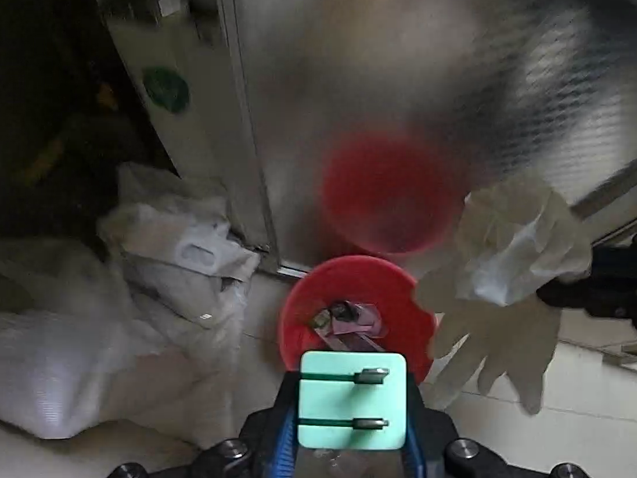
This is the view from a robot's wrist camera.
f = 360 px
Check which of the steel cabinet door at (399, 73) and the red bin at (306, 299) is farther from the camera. The red bin lies farther out.
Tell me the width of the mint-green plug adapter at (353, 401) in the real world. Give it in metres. About 0.029 metres, judging by the image.
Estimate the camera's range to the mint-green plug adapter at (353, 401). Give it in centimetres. 9.2 centimetres, roughly.
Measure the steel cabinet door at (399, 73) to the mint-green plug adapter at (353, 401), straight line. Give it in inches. My estimate is 8.0 inches.
